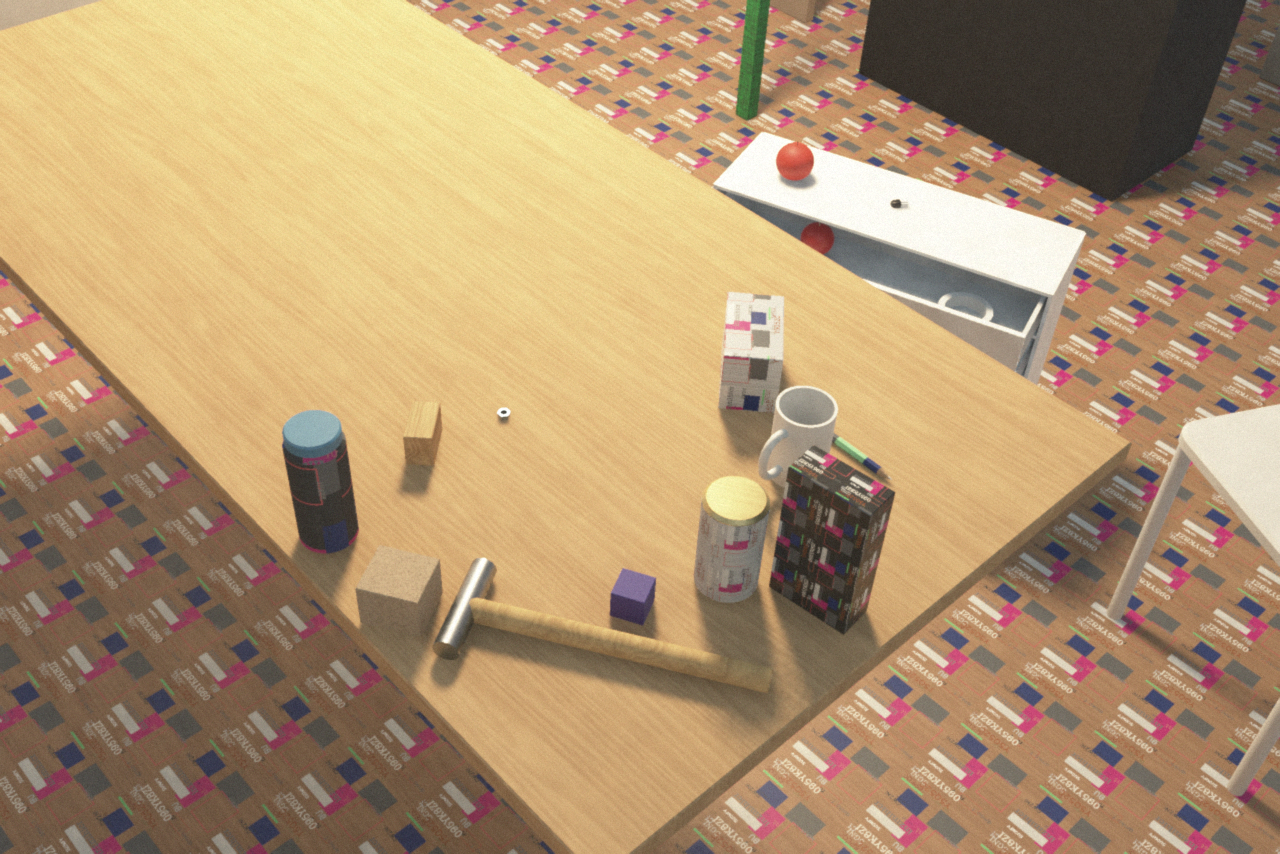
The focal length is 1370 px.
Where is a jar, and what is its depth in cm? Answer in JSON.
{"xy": [320, 481], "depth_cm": 132.2}
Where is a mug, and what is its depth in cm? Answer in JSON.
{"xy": [796, 435], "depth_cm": 144.1}
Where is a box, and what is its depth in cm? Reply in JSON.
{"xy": [830, 538], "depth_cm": 128.7}
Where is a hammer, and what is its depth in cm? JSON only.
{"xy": [582, 636], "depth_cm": 130.7}
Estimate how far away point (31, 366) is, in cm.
289.0
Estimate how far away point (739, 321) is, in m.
1.577
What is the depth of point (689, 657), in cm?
129.2
